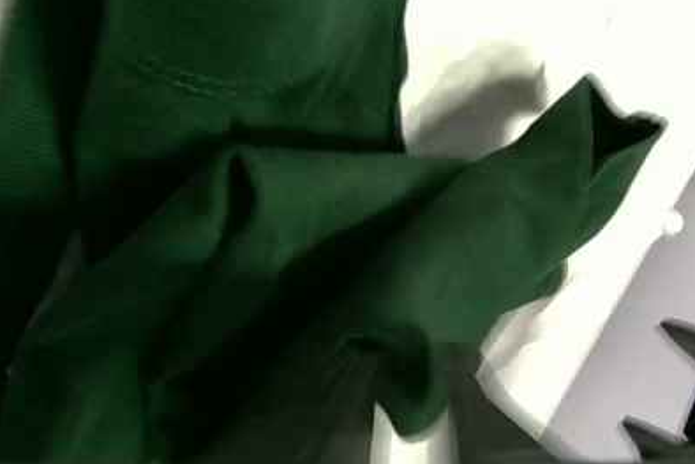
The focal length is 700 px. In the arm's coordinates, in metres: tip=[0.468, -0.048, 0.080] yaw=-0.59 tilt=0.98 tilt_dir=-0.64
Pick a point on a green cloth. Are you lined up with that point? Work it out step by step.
Green cloth: at (191, 113)
Where the gripper would land, going straight down: (295, 287)
Gap right in the picture ≈ -0.006 m
Gap up in the picture ≈ 0.052 m
Picture right, in the arm's axes = (cos(yaw), sin(yaw)) = (cos(-0.59), sin(-0.59)) = (0.831, -0.556)
Picture up, in the arm's axes = (-sin(yaw), cos(yaw)) = (0.556, 0.831)
Move = gap right · picture right + gap up · picture up = -0.006 · (0.831, -0.556) + 0.052 · (0.556, 0.831) = (0.024, 0.047) m
New position = tip + move = (0.468, -0.048) + (0.024, 0.047) = (0.492, -0.001) m
Length of the move = √(0.024² + 0.047²) = 0.053 m
Lined up (within 0.02 m)? 0.053 ≥ 0.02, so no
